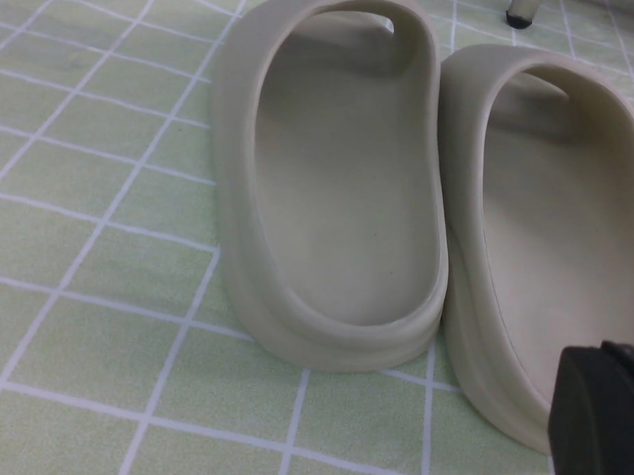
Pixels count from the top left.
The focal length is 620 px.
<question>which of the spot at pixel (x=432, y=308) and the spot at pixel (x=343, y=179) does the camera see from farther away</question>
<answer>the spot at pixel (x=343, y=179)</answer>
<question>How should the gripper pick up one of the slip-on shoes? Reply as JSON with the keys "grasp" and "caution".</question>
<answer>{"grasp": "pinch the raised side wall of one shoe", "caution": "avoid catching the neighbouring shoe, which sits right beside it"}</answer>
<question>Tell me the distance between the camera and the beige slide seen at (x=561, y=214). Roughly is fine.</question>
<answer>around 295 millimetres</answer>
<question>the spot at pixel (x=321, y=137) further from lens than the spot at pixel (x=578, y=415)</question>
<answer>yes</answer>
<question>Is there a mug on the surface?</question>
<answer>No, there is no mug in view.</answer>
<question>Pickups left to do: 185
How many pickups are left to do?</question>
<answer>There are 185 pickups left to do.</answer>
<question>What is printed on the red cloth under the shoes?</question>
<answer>The cloth is green, with pale grid lines.</answer>
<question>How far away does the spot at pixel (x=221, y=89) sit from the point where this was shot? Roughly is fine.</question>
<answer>around 299 millimetres</answer>
